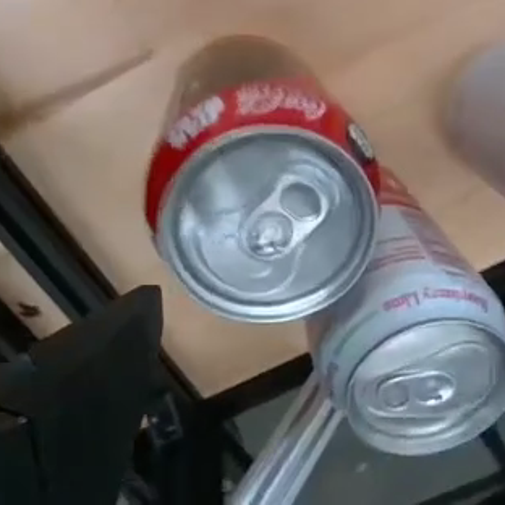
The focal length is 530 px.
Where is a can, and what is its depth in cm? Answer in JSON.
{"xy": [261, 180], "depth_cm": 12.0}
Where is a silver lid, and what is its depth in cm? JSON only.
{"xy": [434, 381], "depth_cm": 15.9}
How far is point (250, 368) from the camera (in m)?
0.301
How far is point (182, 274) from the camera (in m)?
0.126
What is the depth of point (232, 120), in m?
0.118
